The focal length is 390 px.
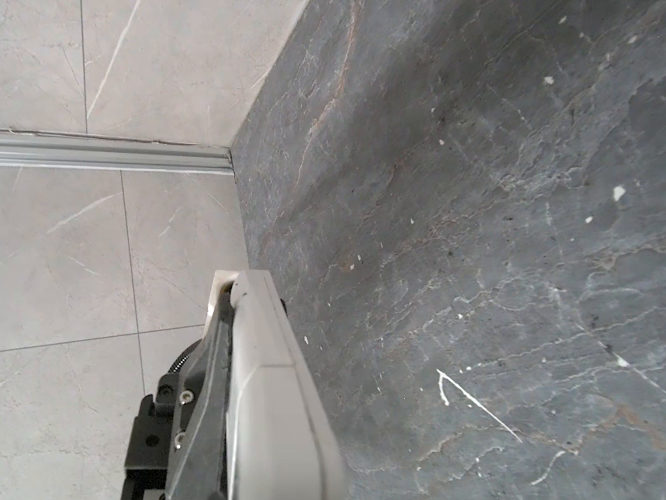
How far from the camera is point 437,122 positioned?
305 millimetres

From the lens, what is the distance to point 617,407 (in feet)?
0.708

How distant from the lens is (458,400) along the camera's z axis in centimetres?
29.3

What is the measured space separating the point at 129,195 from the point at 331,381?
0.459 m

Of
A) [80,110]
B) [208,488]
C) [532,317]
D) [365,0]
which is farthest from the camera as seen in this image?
[80,110]

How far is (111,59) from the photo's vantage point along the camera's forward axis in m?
0.473

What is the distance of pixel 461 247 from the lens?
0.290m

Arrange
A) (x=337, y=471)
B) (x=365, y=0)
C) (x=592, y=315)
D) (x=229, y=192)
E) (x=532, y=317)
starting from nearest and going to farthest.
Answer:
(x=337, y=471) → (x=592, y=315) → (x=532, y=317) → (x=365, y=0) → (x=229, y=192)

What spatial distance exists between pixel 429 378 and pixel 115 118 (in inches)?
22.22

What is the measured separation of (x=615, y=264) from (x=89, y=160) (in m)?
0.677

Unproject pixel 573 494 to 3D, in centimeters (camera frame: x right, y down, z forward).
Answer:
(13.4, 13.0, 23.1)

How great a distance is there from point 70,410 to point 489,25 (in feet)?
2.050

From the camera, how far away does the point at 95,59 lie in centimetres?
46.6

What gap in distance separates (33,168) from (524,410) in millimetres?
699

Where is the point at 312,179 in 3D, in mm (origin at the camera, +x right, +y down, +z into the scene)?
(-28, -74, 450)

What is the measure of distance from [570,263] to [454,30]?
0.539 ft

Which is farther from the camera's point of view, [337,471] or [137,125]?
[137,125]

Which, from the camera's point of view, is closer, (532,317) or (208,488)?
(208,488)

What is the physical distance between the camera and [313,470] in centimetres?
6.0

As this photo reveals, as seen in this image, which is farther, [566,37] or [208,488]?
[566,37]

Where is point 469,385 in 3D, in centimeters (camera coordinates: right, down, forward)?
(9.4, 9.1, 28.5)

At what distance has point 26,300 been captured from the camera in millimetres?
502

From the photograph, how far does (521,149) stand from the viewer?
10.07 inches
